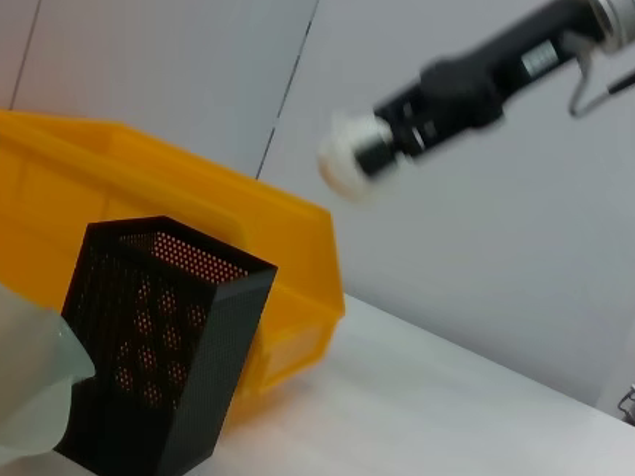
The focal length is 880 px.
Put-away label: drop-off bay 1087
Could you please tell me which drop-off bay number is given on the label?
Bay 1087
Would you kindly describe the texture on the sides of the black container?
Mesh with small holes
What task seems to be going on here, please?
Handling a black container
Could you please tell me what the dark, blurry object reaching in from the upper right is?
It looks like a robot arm.
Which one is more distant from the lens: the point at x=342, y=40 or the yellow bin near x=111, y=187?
the point at x=342, y=40
